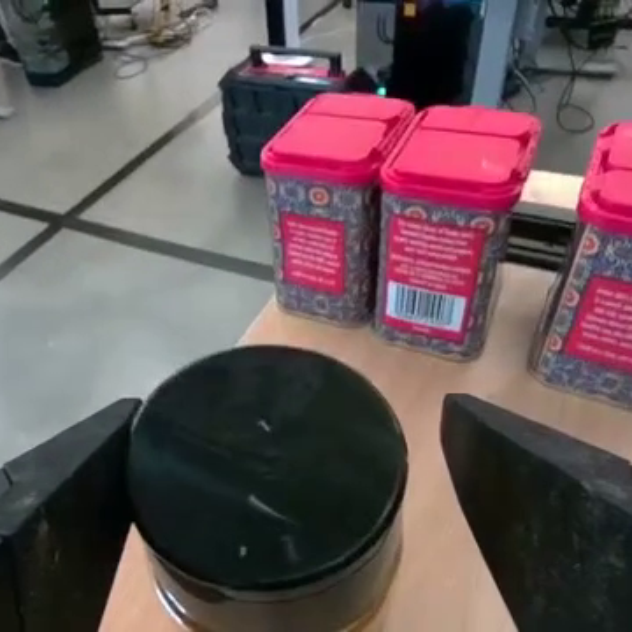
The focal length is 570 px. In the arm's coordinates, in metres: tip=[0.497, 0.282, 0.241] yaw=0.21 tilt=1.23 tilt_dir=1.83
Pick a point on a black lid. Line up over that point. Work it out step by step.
Black lid: at (267, 467)
Where the gripper would land: (287, 419)
Error right in the picture: about -0.003 m
Error up in the picture: about -0.021 m
Picture right, in the arm's axes = (cos(yaw), sin(yaw)) = (cos(0.21), sin(0.21)) = (0.978, 0.208)
Picture up, in the arm's axes = (-sin(yaw), cos(yaw)) = (-0.208, 0.978)
Move = error right * picture right + error up * picture up = -0.003 * (0.978, 0.208) + (-0.021) * (-0.208, 0.978) = (0.001, -0.021) m
New position = tip + move = (0.497, 0.282) + (0.001, -0.021) = (0.498, 0.261) m
Distance to move = sqrt(0.001^2 + (-0.021)^2) = 0.021 m
Lined up already (within 0.02 m)? 0.021 >= 0.02, so no
